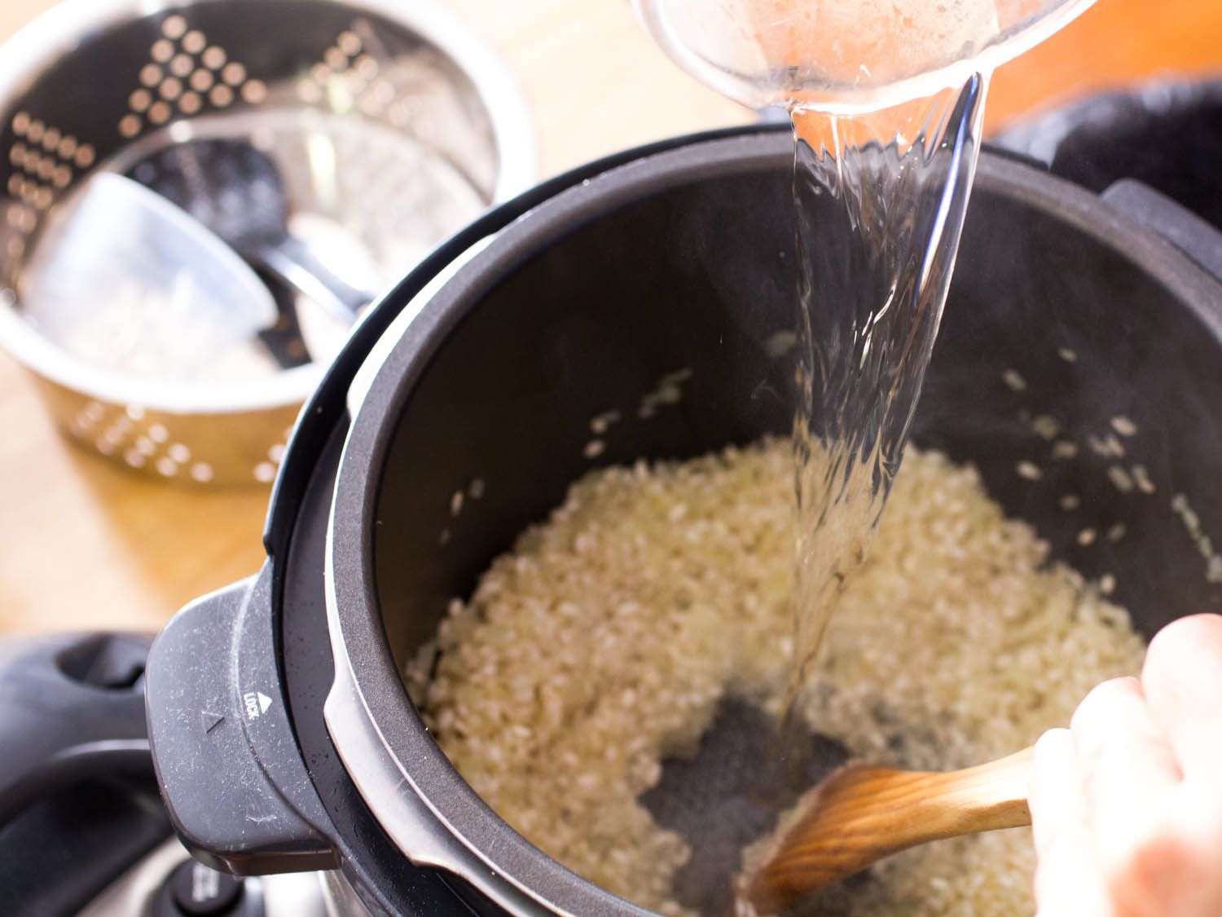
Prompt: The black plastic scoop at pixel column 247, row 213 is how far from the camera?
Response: 78.4 cm.

